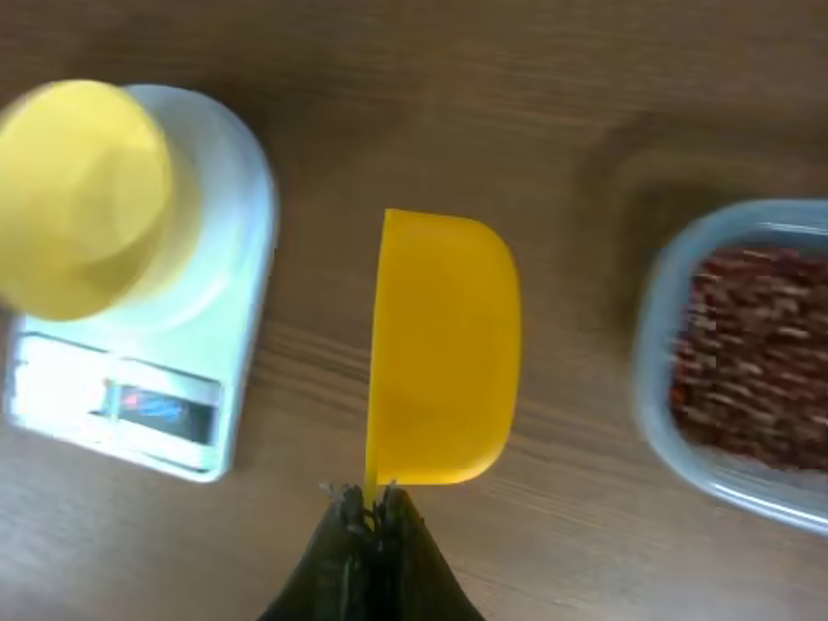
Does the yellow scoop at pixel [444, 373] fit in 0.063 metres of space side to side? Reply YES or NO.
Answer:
YES
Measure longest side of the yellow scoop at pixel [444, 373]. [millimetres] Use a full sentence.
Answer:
Based on the photo, the length of the yellow scoop at pixel [444, 373] is estimated at 50 millimetres.
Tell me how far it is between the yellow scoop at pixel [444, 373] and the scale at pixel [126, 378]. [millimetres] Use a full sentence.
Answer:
Measured point to point, the yellow scoop at pixel [444, 373] and the scale at pixel [126, 378] are 282 millimetres apart.
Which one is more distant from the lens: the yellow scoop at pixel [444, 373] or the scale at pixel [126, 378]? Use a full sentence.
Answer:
Of the yellow scoop at pixel [444, 373] and the scale at pixel [126, 378], the one farther from the camera is the scale.
